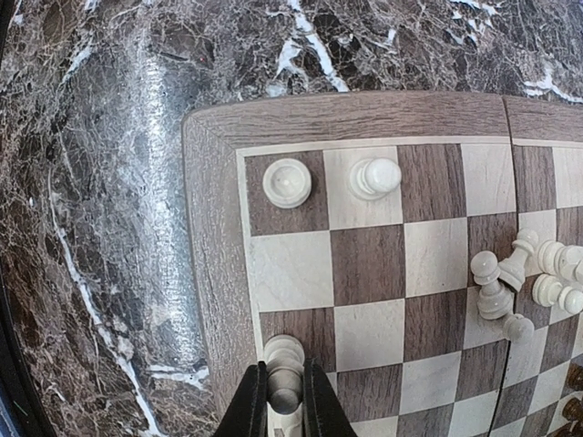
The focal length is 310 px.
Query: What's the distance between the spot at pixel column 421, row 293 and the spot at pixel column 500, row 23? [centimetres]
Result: about 16.9 cm
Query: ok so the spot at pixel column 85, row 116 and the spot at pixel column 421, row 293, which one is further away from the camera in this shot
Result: the spot at pixel column 85, row 116
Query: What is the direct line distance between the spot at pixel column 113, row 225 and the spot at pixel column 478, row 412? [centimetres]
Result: about 21.6 cm
